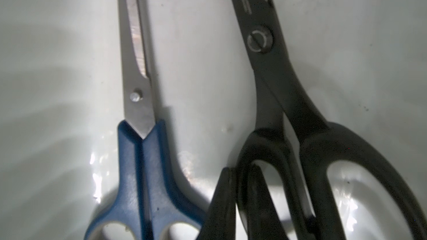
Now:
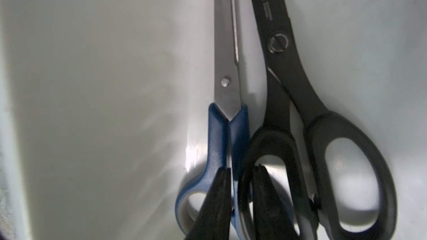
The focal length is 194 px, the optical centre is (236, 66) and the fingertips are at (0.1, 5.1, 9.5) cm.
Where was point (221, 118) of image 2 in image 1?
[133, 137]
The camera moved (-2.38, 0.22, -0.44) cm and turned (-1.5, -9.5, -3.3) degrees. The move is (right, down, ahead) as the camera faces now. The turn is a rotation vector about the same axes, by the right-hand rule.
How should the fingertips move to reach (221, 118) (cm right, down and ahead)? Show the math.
Same point in image 1: (133, 137)
Lens distortion: small
Corrected for the turn = (133, 137) rotated by (1.5, 9.5, 3.3) degrees = (169, 122)
Disparity in x = 169 - 221 = -52 px
Pixels from centre = 169 - 236 = -67 px
Depth = (focal length × move right - pixels from centre × move ahead) / disparity = (194 × (-2.38) - (-67) × (-0.44)) / (-52) = (-461.72 - 29.48) / (-52) = -491.2 / (-52) = 9.4 cm
Right of the camera ≈ -0.8 cm
Down from the camera ≈ 2.4 cm
Offset = (right, down, depth) - fingertips = (-0.8, 2.4, 9.4) - (0.1, 5.1, 9.5) = (-0.9, -2.7, -0.1) cm
Would closing now pinch that exact spot? no
